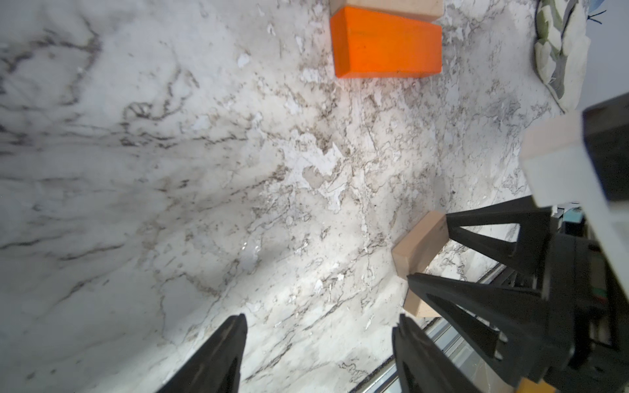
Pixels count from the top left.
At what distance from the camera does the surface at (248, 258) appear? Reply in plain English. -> From the lens, the surface at (248, 258) is about 11.5cm away.
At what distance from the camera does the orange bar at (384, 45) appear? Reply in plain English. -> From the lens, the orange bar at (384, 45) is about 12.7cm away.
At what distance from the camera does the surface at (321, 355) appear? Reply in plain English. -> From the lens, the surface at (321, 355) is about 15.5cm away.
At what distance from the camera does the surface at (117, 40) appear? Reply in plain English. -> From the lens, the surface at (117, 40) is about 7.8cm away.
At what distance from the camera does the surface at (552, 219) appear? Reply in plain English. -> From the lens, the surface at (552, 219) is about 15.0cm away.
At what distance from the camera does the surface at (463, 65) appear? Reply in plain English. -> From the lens, the surface at (463, 65) is about 20.1cm away.
